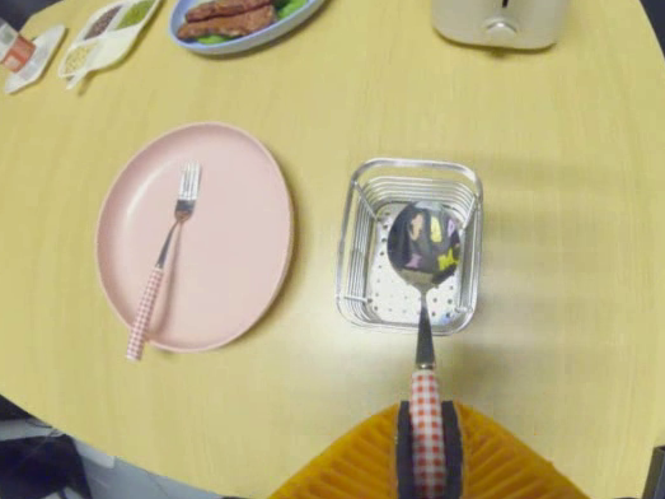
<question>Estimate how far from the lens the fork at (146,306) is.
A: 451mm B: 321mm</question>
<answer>B</answer>
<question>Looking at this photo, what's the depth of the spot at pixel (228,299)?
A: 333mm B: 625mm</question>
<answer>A</answer>
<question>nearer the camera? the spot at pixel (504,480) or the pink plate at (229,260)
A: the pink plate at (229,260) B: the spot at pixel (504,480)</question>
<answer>B</answer>
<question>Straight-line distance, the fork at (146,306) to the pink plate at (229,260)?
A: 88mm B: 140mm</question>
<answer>A</answer>
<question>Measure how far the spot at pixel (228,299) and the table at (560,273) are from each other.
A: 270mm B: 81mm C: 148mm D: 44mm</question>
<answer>A</answer>
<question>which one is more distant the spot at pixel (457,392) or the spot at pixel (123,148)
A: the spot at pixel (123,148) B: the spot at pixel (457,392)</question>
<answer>A</answer>
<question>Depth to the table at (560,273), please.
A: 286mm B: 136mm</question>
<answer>A</answer>
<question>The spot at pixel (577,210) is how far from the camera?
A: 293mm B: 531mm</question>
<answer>A</answer>
